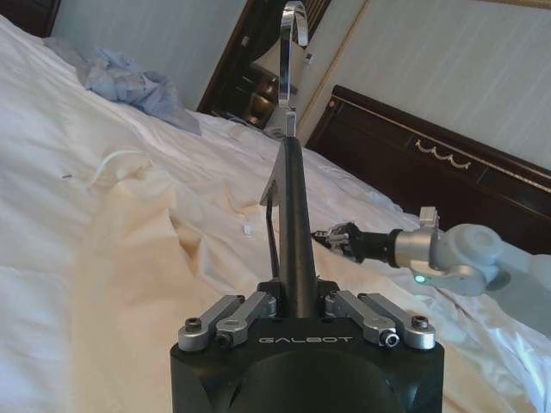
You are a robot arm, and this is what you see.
Question: Could you estimate how far the clothes located at 130,249 is from the camera?
Answer: 0.32 metres

Question: I'd like the distance from the camera to the spot at 89,341.
Answer: 0.23 metres

Question: Which object lies further away from the lens, the spot at 86,21 or the spot at 424,173?
Answer: The spot at 86,21

Question: The spot at 155,85 closer than 2 metres to the lens? Yes or no?
Answer: Yes

Question: Going by depth from the camera, is the spot at 344,157 the nearer one relative to the spot at 455,304? Yes or no?
Answer: No

